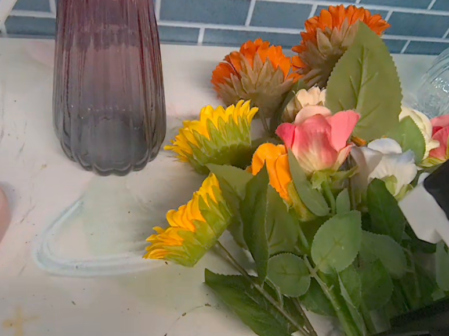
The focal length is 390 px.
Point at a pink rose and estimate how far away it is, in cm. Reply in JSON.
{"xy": [318, 133], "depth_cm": 32.0}
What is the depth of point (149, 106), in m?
0.33
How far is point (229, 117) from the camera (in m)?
0.34
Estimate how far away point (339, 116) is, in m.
0.32
